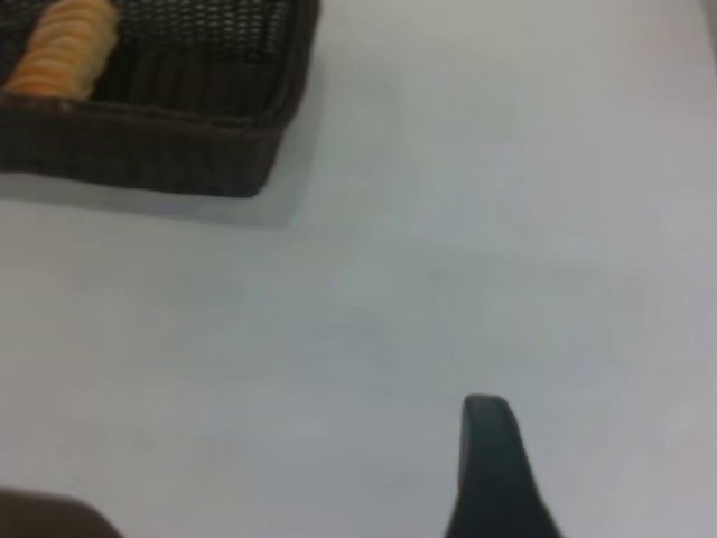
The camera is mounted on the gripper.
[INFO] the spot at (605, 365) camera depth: 0.473m
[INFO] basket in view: true
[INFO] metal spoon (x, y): not in this picture
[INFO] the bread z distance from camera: 0.462m
